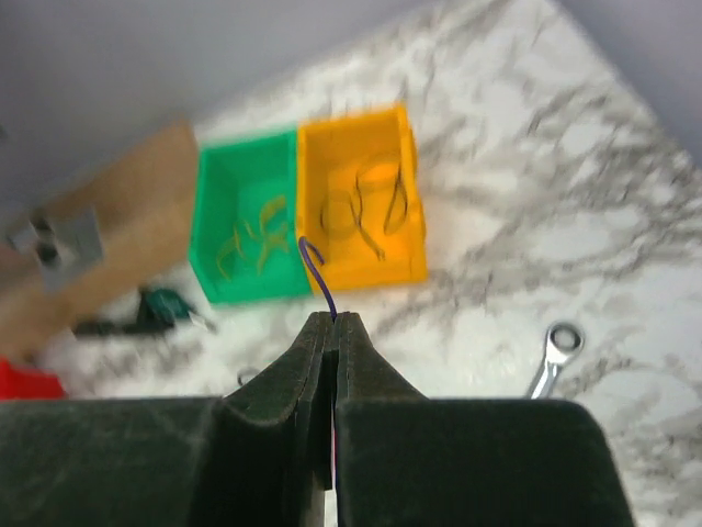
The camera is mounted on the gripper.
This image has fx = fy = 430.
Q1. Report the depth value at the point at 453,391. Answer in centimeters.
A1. roughly 41.0 centimeters

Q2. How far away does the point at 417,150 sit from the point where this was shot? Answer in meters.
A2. roughly 0.515 meters

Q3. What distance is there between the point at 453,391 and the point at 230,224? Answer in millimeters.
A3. roughly 317 millimeters

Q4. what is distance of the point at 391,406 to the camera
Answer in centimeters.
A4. roughly 3.3 centimeters

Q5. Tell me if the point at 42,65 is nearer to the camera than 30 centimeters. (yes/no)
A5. no

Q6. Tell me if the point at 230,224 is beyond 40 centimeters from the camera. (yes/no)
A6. yes

